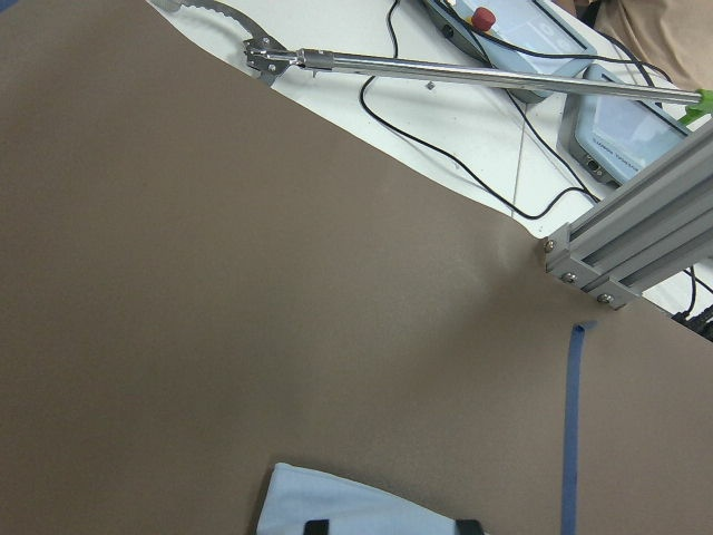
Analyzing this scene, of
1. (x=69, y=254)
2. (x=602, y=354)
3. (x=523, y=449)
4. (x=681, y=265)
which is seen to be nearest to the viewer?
(x=69, y=254)

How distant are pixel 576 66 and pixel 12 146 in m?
0.720

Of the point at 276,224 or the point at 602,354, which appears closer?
the point at 276,224

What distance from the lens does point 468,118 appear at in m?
0.614

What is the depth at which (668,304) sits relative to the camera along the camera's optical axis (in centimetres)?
59.1

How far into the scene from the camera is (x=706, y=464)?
13.47 inches

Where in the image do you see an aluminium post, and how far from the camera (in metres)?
[625, 252], 0.330 metres

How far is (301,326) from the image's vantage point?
0.265 metres

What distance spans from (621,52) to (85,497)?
3.428 feet

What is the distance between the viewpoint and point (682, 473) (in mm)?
328

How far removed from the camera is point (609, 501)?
294 millimetres

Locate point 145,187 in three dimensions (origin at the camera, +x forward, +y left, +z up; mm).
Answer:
(266, 109, 42)

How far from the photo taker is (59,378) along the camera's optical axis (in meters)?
0.208

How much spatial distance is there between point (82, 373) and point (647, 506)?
1.027 ft

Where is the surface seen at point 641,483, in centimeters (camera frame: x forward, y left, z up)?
(31.0, -17.0, -12.8)

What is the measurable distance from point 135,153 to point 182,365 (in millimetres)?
119

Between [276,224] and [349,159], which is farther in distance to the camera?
[349,159]

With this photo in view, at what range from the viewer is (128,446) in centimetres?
20.7
